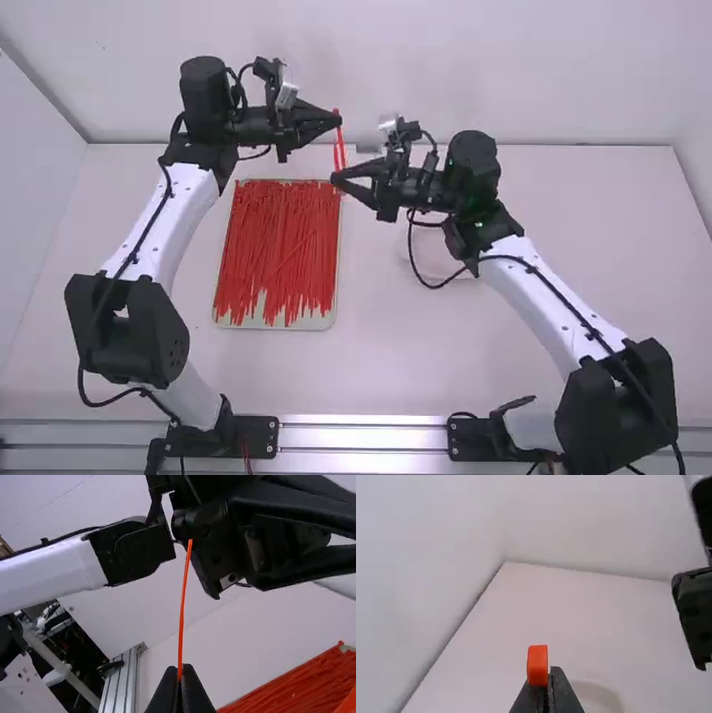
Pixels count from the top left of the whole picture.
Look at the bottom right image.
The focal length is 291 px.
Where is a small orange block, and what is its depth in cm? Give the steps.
Pixel: (537, 664)
Opposite edges: (537, 644), (537, 686)
Apparent span = 686 - 644 = 42 px
True span ~ 1.1 cm
Depth = focal length * true span / apparent span = 291 * 1.1 / 42 = 7.6 cm
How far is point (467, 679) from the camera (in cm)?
58.2
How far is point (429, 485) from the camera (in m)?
0.548
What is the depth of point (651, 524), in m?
0.896
